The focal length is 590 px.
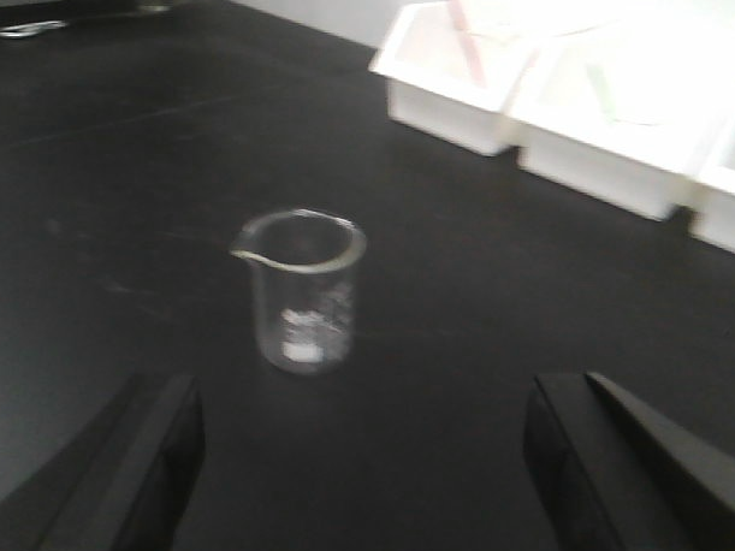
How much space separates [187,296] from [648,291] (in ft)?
1.024

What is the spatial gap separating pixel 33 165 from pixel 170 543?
0.498 m

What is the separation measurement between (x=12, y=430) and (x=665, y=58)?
2.152 feet

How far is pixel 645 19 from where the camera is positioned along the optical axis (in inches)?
24.92

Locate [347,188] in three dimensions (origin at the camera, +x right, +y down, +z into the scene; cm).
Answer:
(-1.8, -7.5, 50.9)

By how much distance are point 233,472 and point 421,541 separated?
0.088m

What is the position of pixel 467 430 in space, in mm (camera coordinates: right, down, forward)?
(51, 78, 304)

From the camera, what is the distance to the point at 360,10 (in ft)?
2.959

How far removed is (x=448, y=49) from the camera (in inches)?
24.64

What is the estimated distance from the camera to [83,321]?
1.130 feet

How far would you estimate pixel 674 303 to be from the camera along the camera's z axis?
0.411 metres

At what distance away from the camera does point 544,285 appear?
1.352ft

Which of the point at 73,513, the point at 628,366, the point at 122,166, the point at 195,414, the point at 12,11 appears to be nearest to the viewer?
the point at 73,513

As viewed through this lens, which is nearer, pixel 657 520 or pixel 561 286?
pixel 657 520

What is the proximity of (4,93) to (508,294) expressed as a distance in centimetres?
57.3

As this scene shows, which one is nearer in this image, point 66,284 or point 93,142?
point 66,284

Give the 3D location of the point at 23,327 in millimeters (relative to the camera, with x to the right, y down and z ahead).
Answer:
(-194, 29, 337)

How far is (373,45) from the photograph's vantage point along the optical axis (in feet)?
2.970

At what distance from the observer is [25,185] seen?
472 millimetres

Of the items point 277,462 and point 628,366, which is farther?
point 628,366

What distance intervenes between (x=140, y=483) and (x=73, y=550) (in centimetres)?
1.4

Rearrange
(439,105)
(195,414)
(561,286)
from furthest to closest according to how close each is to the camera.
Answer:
(439,105) → (561,286) → (195,414)

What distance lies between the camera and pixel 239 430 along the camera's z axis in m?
0.291
